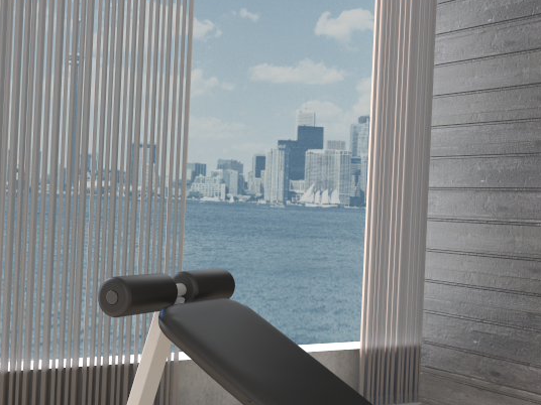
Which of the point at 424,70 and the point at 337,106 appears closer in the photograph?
the point at 424,70

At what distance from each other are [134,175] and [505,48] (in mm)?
1487

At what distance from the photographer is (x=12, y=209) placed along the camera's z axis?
3.24m

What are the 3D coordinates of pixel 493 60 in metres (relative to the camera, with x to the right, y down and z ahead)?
(0.85, -0.54, 3.39)

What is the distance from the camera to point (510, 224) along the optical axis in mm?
3283

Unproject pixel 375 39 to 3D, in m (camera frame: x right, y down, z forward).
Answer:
(0.48, -0.75, 4.09)

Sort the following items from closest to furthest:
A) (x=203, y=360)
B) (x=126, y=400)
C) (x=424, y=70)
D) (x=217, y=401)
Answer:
(x=203, y=360) < (x=126, y=400) < (x=217, y=401) < (x=424, y=70)

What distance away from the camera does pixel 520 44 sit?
3.27 metres

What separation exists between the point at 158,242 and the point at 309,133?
29.6 metres

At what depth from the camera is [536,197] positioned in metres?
3.18

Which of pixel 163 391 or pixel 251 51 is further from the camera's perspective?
pixel 251 51

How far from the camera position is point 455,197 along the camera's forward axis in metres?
3.53

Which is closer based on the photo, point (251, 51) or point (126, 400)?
point (126, 400)

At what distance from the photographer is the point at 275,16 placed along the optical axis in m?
32.9

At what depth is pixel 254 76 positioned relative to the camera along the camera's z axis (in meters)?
32.9

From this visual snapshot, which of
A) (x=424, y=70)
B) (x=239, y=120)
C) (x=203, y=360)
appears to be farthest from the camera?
(x=239, y=120)

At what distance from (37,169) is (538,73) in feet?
6.06

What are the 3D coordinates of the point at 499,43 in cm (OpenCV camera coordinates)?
(87, -60, 336)

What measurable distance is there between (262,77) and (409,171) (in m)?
29.0

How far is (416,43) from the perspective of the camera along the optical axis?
4214 millimetres

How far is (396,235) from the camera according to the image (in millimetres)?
4194

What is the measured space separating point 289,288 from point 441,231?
29444mm

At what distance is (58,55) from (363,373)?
6.39ft
